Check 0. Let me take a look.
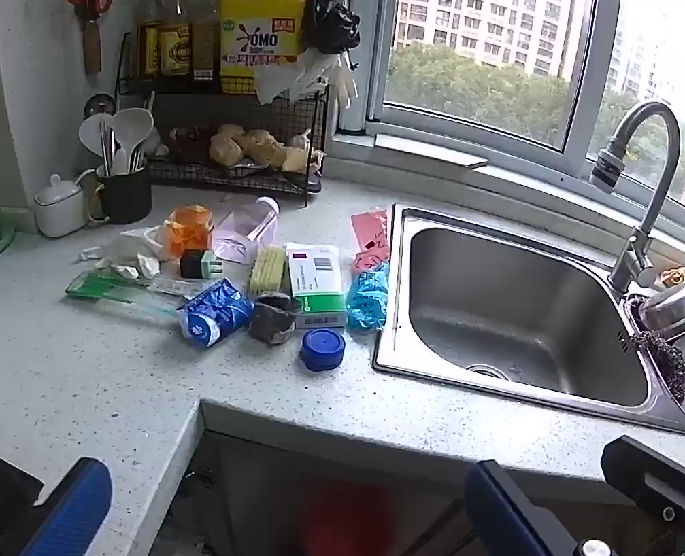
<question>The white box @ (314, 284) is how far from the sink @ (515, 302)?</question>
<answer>0.505 m</answer>
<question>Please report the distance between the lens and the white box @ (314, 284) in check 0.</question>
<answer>0.494 m</answer>
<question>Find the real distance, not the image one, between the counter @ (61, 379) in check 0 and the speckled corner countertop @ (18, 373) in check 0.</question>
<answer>0.061 m</answer>
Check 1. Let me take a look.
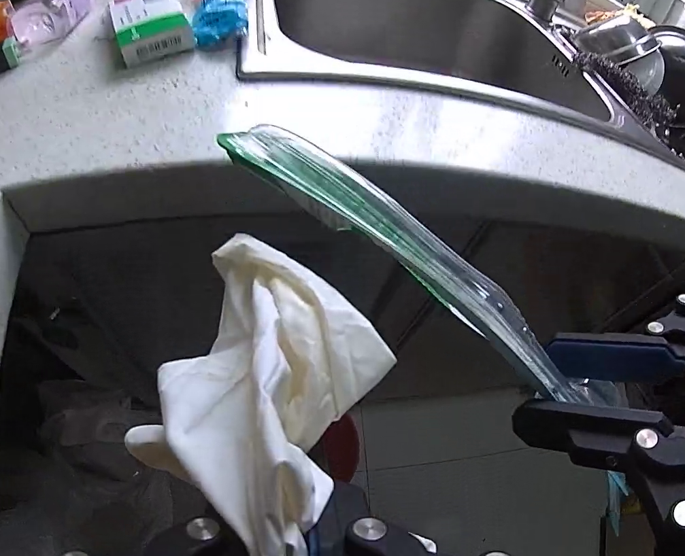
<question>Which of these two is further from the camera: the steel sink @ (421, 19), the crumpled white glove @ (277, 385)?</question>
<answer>The steel sink</answer>
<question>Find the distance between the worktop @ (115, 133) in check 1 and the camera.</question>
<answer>0.233 m</answer>
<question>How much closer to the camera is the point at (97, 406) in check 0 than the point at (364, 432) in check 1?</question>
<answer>0.637 m</answer>
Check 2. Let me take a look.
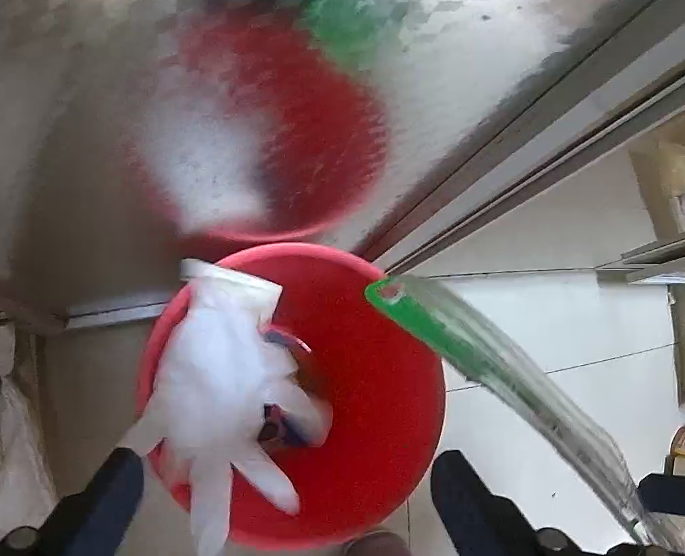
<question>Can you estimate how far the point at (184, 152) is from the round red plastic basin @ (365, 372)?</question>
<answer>0.311 m</answer>
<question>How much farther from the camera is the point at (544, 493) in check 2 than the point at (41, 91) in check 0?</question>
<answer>0.098 m</answer>
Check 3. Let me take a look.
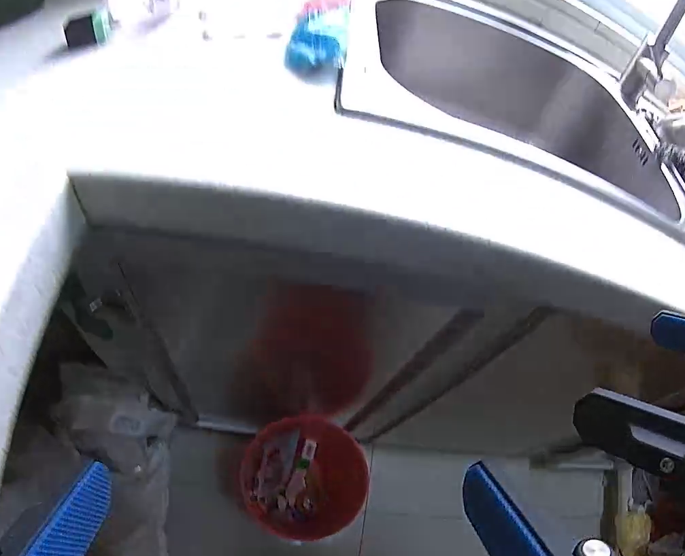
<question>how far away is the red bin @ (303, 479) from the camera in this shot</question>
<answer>0.779 m</answer>
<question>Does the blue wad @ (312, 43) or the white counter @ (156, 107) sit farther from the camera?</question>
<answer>The blue wad</answer>
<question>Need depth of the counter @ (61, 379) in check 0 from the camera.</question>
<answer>0.355 m</answer>
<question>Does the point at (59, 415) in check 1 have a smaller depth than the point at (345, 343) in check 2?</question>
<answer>No</answer>
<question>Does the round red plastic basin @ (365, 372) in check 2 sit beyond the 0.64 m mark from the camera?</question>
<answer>No</answer>
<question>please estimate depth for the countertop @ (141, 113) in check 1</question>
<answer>0.246 m</answer>
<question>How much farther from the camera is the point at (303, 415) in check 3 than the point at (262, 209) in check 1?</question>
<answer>0.410 m</answer>
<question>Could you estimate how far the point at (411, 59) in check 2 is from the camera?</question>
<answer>0.127 m</answer>
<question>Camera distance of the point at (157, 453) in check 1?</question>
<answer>0.102 m</answer>
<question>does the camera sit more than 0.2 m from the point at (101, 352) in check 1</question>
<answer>Yes</answer>
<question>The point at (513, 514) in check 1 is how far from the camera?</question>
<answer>0.933 m</answer>
